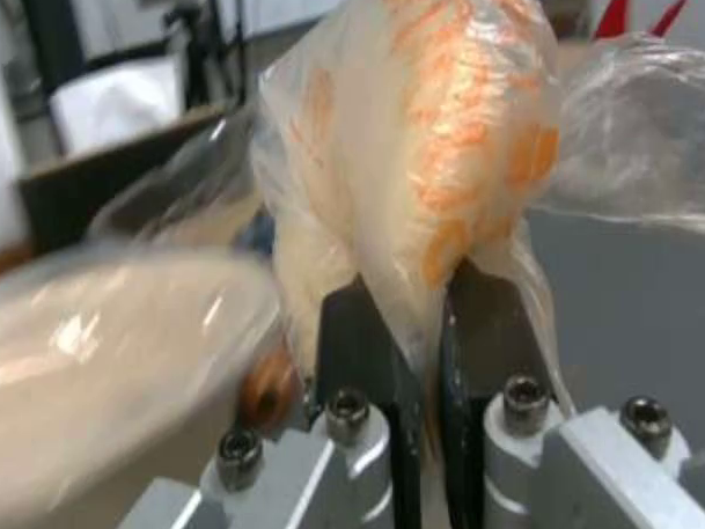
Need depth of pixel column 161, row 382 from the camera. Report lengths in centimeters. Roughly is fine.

about 24 cm

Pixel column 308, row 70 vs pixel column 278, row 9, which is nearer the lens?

pixel column 308, row 70

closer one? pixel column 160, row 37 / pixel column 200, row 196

pixel column 200, row 196

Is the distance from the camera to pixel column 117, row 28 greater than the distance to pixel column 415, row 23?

yep

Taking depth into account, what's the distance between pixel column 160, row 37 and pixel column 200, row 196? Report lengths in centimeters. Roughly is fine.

about 231 cm

